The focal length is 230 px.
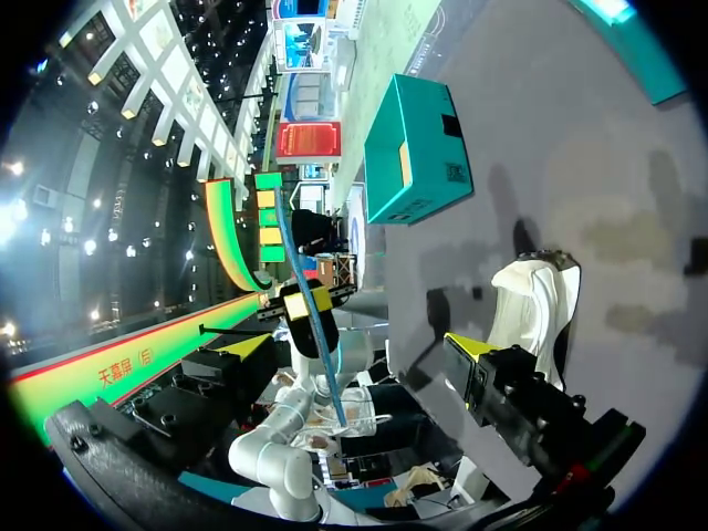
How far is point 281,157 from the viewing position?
695.3 cm

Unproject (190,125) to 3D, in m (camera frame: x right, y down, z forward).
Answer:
(-4.796, -3.682, 4.640)

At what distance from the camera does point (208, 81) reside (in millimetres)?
4709

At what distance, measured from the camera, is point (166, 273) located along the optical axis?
16.123 feet

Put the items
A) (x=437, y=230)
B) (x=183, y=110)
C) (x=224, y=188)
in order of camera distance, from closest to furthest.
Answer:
(x=437, y=230), (x=183, y=110), (x=224, y=188)

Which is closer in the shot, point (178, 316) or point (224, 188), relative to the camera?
point (178, 316)

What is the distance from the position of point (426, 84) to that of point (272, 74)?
9.851 m

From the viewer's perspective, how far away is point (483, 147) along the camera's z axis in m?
0.371

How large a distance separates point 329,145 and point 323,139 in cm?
27.3

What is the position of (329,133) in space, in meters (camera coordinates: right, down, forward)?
(-0.968, -3.917, 6.821)

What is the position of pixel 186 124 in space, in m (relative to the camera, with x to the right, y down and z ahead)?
(-4.881, -3.682, 4.510)

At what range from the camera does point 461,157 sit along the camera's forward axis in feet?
1.391

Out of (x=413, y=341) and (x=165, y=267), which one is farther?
(x=165, y=267)

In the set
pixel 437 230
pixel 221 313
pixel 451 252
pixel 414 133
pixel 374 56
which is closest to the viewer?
pixel 414 133

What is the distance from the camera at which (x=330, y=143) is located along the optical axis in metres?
6.886

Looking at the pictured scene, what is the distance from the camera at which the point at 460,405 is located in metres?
0.436

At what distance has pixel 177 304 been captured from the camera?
5.284m

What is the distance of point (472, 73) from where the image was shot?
1.115 feet

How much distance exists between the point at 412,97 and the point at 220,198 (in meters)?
7.572

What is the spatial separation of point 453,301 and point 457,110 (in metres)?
0.450

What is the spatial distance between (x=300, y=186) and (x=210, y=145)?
11.514 feet

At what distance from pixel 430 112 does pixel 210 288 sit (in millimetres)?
8696

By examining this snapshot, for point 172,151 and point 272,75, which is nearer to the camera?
point 172,151
